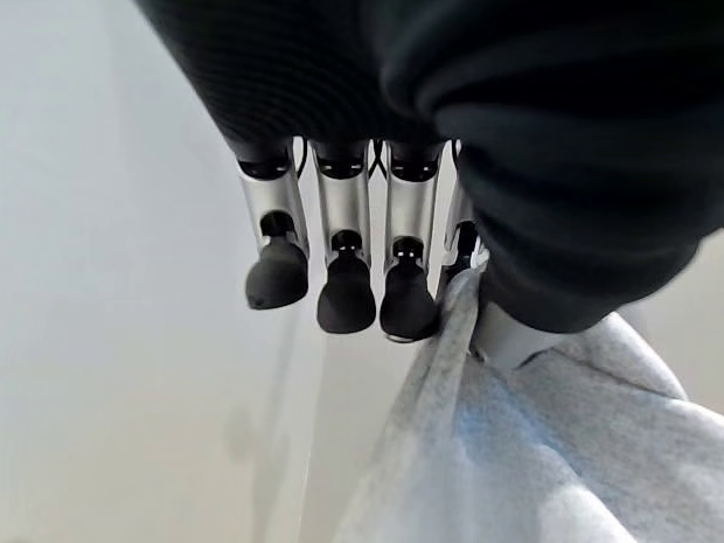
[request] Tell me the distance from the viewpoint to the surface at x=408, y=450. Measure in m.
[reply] The camera is 0.091 m from the surface at x=408, y=450.
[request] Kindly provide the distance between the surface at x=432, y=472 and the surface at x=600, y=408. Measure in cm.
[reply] Approximately 6.2 cm.
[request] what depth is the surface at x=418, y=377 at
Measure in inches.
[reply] Approximately 3.8 in.
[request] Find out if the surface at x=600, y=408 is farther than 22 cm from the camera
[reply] No.
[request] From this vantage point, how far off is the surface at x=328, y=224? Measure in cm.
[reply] The camera is 15.3 cm from the surface at x=328, y=224.
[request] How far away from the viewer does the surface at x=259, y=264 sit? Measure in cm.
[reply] I'd estimate 12.6 cm.
